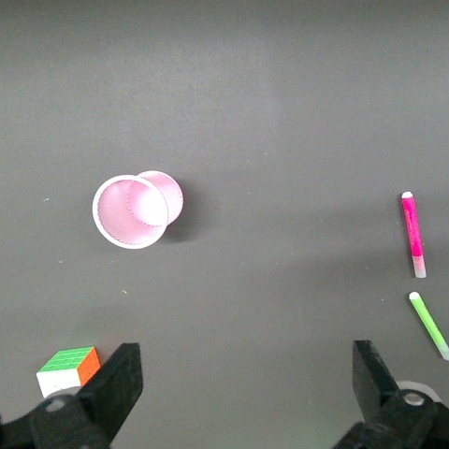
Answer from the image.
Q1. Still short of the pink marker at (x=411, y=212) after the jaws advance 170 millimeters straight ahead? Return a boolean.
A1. true

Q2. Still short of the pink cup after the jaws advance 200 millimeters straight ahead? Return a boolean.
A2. true

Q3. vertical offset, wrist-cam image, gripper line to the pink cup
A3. up by 60 millimeters

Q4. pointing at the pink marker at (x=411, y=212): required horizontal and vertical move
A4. right by 210 millimeters; up by 53 millimeters

